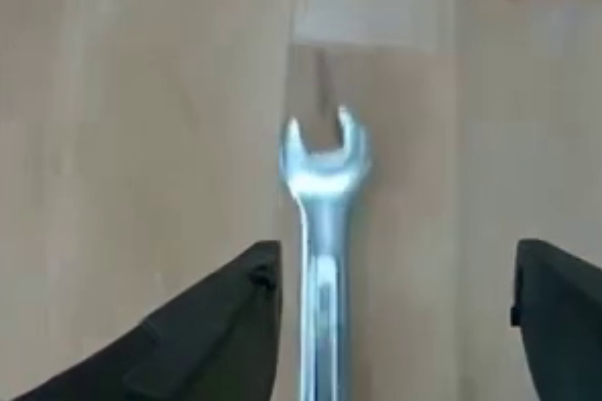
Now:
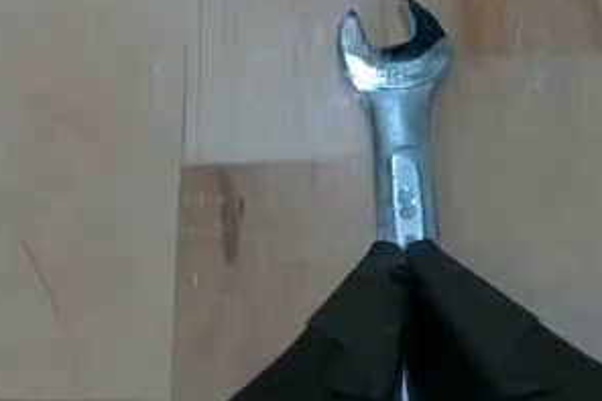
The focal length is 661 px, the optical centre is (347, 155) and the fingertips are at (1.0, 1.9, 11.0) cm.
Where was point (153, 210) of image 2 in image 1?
[269, 71]
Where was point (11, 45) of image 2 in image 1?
out of view
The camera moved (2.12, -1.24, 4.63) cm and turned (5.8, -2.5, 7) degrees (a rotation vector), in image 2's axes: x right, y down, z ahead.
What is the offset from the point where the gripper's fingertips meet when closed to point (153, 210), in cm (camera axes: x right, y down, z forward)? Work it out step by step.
Match in image 1: (269, 71)
Lens distortion: small
Corrected for the turn = (269, 71) rotated by (-5.8, 2.5, -7) degrees = (293, 147)
Parallax in x = 293 - 153 = 140 px
Pixels from centre = 293 - 347 = -54 px
Depth = (focal length * move right - pixels from centre * move ahead) / parallax = (661 * 2.12 - (-54) * 4.63) / 140 = (1401.32 - (-250.02)) / 140 = 1651.34 / 140 = 11.8 cm
Right of the camera = (x - centre x) * depth / focal length = (153 - 347) * 11.8 / 661 = -3.5 cm
Down from the camera = (y - centre y) * depth / focal length = (210 - 155) * 11.8 / 661 = 1.0 cm
From the fingertips = (right, down, depth) - fingertips = (-3.5, 1.0, 11.8) - (1.0, 1.9, 11.0) = (-4.5, -0.9, 0.8) cm
Between the fingers? maybe
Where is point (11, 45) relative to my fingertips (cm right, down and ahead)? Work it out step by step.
Match in image 1: out of view, so can't triangulate
Estimated depth: about 13.2 cm
Right of the camera = (x - centre x) * depth / focal length = (11 - 347) * 13.2 / 661 = -6.7 cm
Down from the camera = (y - centre y) * depth / focal length = (45 - 155) * 13.2 / 661 = -2.2 cm
From the fingertips = (right, down, depth) - fingertips = (-6.7, -2.2, 13.2) - (1.0, 1.9, 11.0) = (-7.7, -4.1, 2.2) cm
Between the fingers? no
